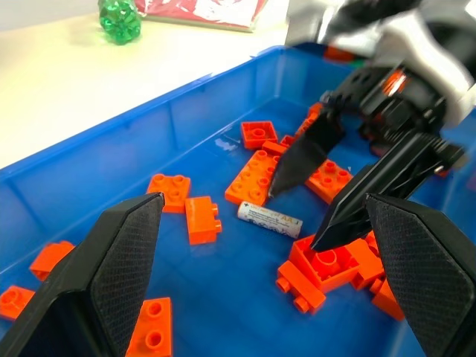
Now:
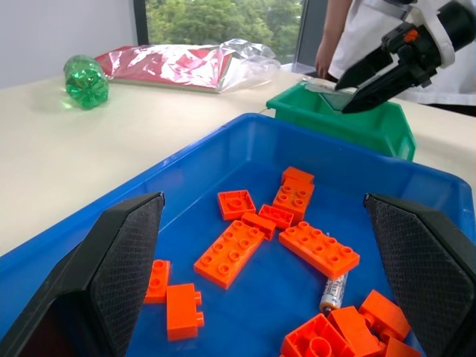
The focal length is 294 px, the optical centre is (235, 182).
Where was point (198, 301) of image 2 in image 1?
[215, 212]
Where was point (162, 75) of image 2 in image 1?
[195, 12]
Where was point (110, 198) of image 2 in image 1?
[137, 112]
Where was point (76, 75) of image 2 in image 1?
[109, 7]
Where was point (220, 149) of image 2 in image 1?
[247, 79]
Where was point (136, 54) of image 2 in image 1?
out of view
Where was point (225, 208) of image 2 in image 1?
[247, 136]
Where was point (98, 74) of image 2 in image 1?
[131, 7]
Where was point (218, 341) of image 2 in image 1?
[231, 246]
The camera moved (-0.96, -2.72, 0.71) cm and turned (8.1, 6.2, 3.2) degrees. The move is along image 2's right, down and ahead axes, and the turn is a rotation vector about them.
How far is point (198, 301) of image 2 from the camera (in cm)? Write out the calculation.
Same point in image 1: (215, 212)
Lens distortion: small
With the camera's turn undone = (215, 212) rotated by (-8.1, -6.2, -3.2) degrees = (185, 258)
Shift in y = 258 - 301 = -43 px
Pixels from centre = 258 - 182 = 76 px
Depth = (focal length · move down - pixels from centre · move ahead) / shift = (294 · (-2.72) - 76 · 0.71) / (-43) = (-799.68 - 53.96) / (-43) = -853.64 / (-43) = 19.9 cm
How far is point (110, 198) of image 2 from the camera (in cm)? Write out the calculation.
Same point in image 1: (137, 112)
Lens distortion: small
With the camera's turn undone = (137, 112) rotated by (-8.1, -6.2, -3.2) degrees = (100, 159)
Shift in y = 159 - 198 = -39 px
Pixels from centre = 159 - 182 = -23 px
Depth = (focal length · move down - pixels from centre · move ahead) / shift = (294 · (-2.72) - (-23) · 0.71) / (-39) = (-799.68 - (-16.33)) / (-39) = -783.35 / (-39) = 20.1 cm
